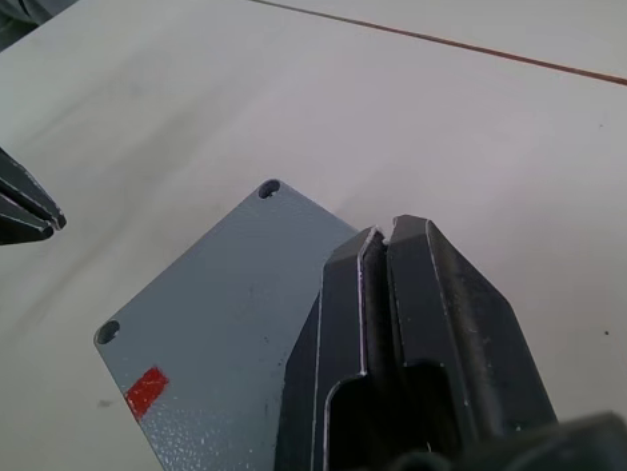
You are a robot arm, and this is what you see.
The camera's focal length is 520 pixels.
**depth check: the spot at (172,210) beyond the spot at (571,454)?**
Yes

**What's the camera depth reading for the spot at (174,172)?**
About 260 mm

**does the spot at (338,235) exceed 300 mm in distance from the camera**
No

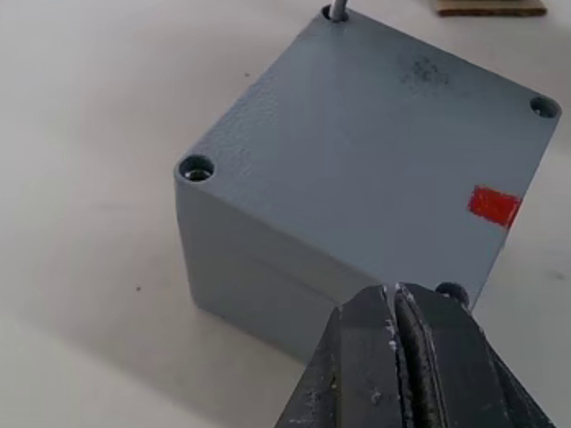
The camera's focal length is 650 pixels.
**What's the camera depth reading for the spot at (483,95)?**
About 166 mm

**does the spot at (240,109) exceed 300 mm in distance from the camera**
No

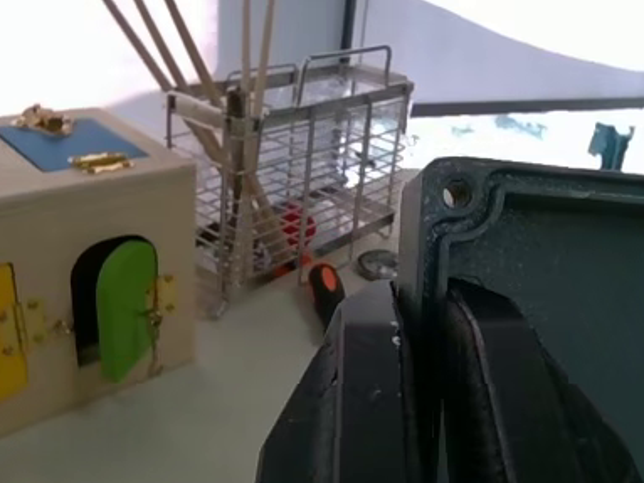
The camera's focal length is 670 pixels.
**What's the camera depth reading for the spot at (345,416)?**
About 64 mm

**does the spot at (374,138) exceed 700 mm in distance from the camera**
No

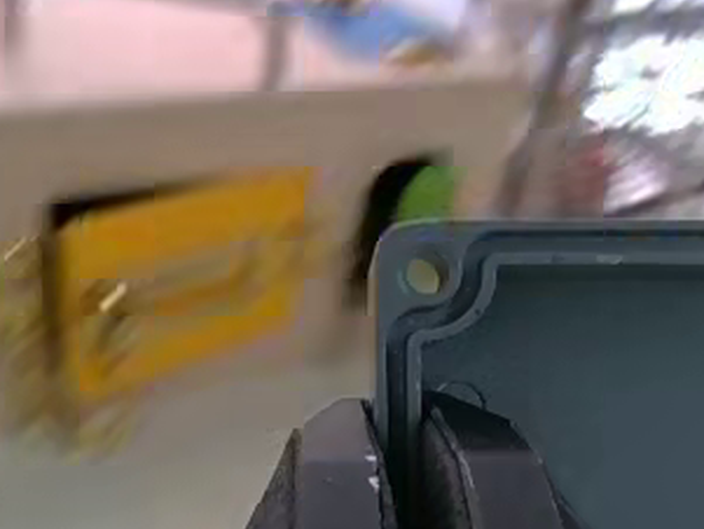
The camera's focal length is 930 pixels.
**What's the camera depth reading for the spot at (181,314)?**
About 339 mm

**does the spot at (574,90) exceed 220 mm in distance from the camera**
Yes

